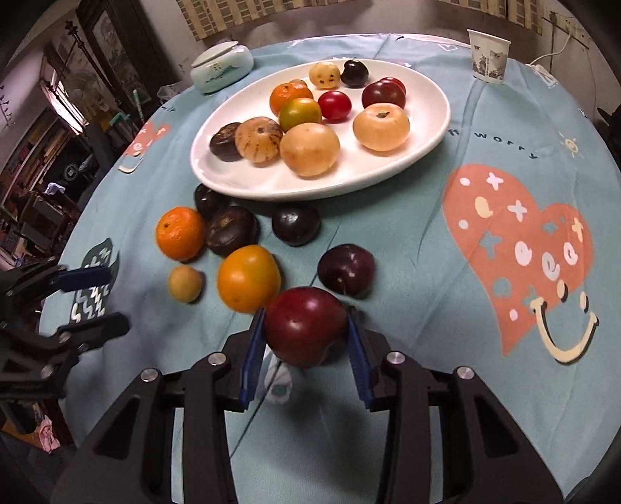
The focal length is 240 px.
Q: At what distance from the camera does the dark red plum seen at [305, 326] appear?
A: Somewhere near 10 cm.
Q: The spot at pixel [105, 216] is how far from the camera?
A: 27 cm or so.
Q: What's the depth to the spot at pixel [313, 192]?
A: About 13 cm from the camera.
